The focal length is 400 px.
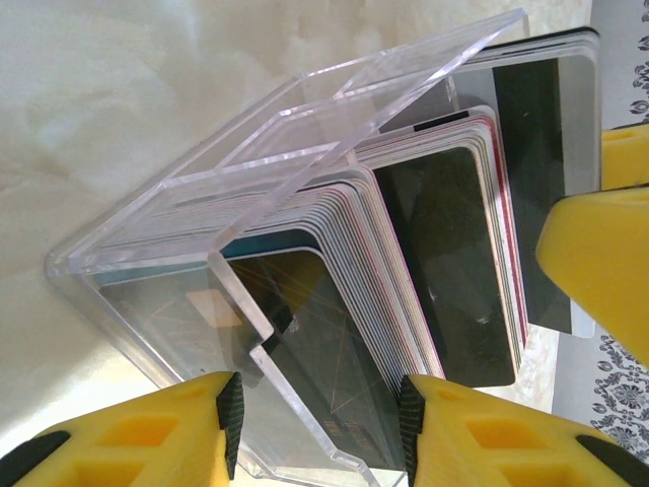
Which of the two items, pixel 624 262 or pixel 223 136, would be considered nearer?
pixel 624 262

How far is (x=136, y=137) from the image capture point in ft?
0.320

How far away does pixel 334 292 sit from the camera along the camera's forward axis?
0.073 m

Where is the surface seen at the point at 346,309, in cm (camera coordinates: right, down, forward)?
(0.5, 1.2, 7.5)

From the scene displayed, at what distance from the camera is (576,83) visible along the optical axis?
8.6 centimetres

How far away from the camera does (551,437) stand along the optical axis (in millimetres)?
62

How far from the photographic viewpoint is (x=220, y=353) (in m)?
0.089

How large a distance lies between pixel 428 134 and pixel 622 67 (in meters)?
0.455

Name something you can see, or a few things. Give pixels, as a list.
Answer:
- clear box (253, 141)

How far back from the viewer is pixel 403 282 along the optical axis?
90mm

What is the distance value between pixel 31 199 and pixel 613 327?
11.7 centimetres

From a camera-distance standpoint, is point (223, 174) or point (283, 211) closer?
point (283, 211)

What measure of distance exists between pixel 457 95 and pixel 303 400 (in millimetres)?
79

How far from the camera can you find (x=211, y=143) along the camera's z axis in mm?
112

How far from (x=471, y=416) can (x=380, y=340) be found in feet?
0.073

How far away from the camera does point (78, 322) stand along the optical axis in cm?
9.4

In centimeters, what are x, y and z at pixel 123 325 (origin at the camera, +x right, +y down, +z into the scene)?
(-4.8, 1.9, 9.8)

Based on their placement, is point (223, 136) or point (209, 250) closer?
point (209, 250)
